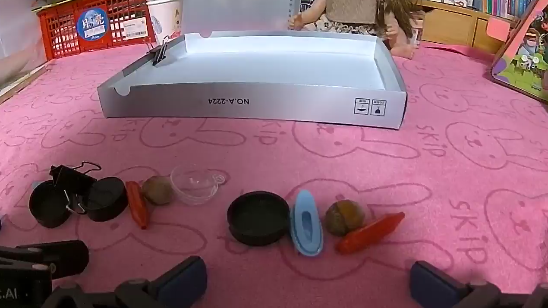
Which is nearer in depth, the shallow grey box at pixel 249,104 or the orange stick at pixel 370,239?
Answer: The orange stick is the nearer one.
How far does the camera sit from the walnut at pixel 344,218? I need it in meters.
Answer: About 0.17 m.
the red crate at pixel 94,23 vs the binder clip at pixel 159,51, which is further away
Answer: I'd go with the red crate.
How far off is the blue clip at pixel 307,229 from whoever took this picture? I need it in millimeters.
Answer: The blue clip at pixel 307,229 sits about 171 mm away.
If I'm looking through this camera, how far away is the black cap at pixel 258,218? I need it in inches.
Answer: Approximately 7 in.
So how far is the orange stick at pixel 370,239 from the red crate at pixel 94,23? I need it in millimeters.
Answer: Straight line: 753 mm.
